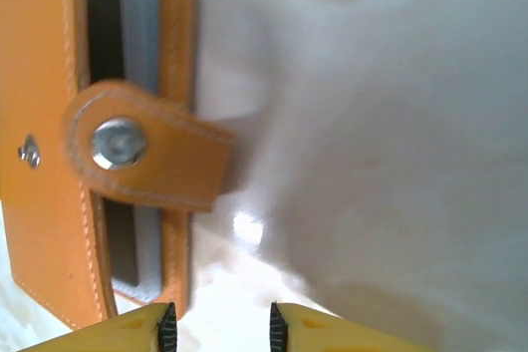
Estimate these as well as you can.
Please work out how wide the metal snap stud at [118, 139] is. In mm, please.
11 mm
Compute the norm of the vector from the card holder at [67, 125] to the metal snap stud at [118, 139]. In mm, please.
11 mm
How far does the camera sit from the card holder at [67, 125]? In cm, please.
8 cm
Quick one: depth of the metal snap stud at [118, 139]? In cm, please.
8 cm
